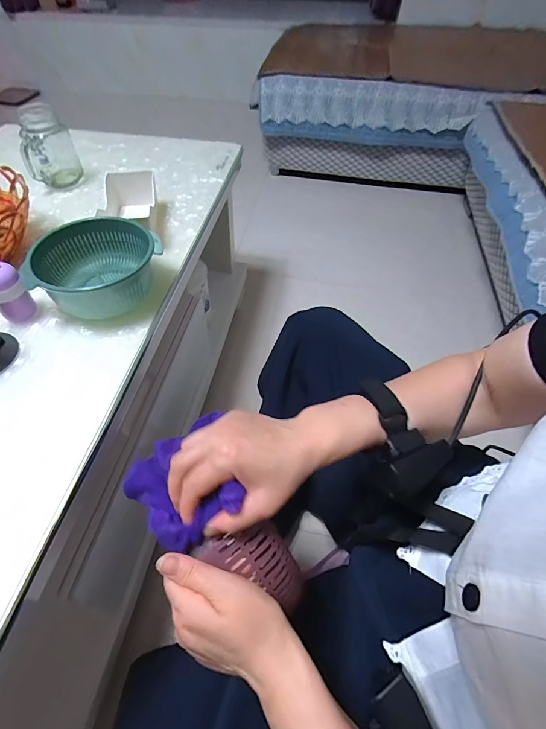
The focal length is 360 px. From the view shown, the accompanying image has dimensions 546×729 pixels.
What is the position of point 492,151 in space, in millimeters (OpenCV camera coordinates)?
(615, -605, 1032)

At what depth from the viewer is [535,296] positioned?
766 mm

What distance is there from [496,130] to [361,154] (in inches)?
20.24

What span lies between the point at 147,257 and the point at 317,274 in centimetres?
120.3

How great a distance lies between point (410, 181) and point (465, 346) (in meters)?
0.785

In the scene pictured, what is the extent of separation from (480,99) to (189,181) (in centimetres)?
107.3

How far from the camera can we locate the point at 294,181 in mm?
1647

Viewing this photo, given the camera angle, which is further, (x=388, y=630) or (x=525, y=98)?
(x=525, y=98)

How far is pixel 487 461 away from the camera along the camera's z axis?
505 mm

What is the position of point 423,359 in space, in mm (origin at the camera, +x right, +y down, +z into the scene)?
(503, -18, 1238)

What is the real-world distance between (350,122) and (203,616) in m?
1.608

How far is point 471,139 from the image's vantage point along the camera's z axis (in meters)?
1.191

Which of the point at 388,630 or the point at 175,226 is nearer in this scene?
the point at 388,630

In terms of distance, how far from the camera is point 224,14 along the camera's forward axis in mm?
1845

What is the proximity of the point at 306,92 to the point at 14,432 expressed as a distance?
1.544m

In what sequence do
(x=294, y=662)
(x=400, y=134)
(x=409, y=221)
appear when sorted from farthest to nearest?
(x=409, y=221)
(x=400, y=134)
(x=294, y=662)

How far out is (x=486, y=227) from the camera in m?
1.188

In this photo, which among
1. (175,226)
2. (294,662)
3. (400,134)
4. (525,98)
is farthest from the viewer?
(400,134)

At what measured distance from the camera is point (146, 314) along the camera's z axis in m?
0.498

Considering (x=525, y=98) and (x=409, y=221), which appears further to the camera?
(x=409, y=221)

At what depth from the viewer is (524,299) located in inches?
31.12

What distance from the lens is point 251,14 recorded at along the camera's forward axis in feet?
5.888

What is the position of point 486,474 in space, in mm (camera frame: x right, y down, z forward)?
(218, 112, 383)
